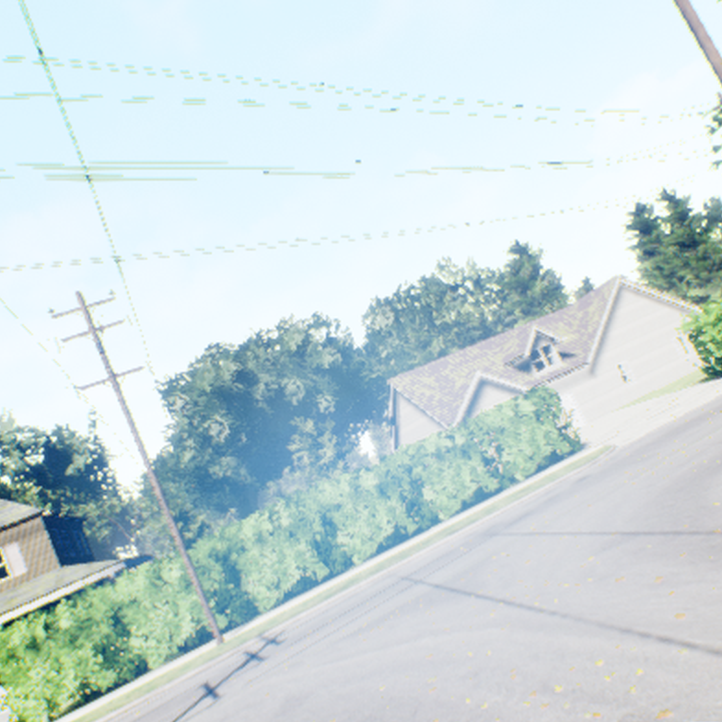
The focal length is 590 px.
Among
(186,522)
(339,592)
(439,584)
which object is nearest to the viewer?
(439,584)

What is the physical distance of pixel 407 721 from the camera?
22.8 ft

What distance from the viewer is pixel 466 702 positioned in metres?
6.75

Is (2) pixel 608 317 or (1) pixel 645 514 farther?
(2) pixel 608 317

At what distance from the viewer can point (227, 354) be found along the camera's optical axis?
7062 cm

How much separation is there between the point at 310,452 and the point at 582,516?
108ft

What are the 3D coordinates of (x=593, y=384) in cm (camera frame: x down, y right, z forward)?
(162, 1466, 3704)

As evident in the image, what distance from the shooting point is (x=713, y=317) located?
27.3 metres

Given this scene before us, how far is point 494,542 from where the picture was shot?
14776 mm

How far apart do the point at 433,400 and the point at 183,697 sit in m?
24.9

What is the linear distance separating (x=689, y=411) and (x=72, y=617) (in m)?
22.5

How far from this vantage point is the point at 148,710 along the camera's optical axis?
44.5 ft

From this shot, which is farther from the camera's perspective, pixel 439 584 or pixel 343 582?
pixel 343 582

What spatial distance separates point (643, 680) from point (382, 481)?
16058 millimetres

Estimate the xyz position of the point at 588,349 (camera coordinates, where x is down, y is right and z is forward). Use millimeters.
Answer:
(-575, 14364, 37336)

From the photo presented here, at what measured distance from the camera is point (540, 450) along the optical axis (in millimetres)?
23317

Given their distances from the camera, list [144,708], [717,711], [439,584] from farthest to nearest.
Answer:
[144,708] → [439,584] → [717,711]

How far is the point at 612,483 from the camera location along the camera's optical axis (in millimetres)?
15461

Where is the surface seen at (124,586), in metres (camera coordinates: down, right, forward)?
(7.33, -7.60, 18.45)

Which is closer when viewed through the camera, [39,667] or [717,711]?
[717,711]

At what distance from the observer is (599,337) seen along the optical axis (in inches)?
1503

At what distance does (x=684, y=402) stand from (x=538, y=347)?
1244 cm

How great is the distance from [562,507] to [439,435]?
8.96 m
